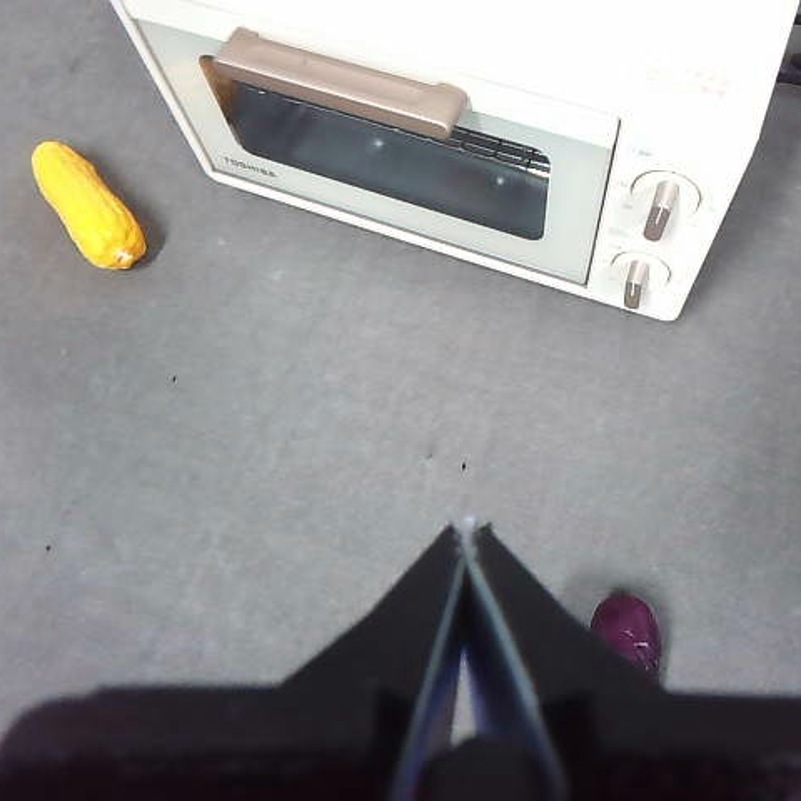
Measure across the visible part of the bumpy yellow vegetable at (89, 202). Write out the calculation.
Physical size ≈ 4.0 cm
Edges: (62, 220), (109, 189)
Size in the image = sqrt((109 - 62)^2 + (220 - 189)^2) = 56 px
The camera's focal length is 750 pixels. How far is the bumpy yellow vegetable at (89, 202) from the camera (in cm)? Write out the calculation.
Depth = focal length * physical size / size in the image = 750 * 4.0 / 56 = 53.6 cm
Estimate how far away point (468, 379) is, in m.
0.529
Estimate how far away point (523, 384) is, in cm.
52.6
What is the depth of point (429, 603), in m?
0.098
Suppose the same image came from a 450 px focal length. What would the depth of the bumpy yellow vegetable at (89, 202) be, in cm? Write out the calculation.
Depth = focal length * physical size / size in the image = 450 * 4.0 / 56 = 32.1 cm
